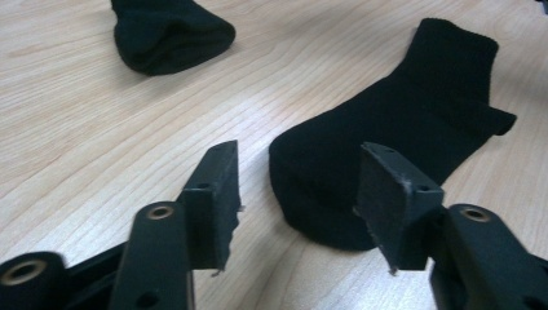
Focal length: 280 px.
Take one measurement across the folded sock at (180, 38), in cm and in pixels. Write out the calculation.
Actual size ~ 8.0 cm
Edges: (115, 38), (234, 38)
Size in pixels = 234 - 115 = 119 px
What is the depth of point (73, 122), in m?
0.157
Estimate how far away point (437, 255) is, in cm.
7.0
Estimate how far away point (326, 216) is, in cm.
13.8
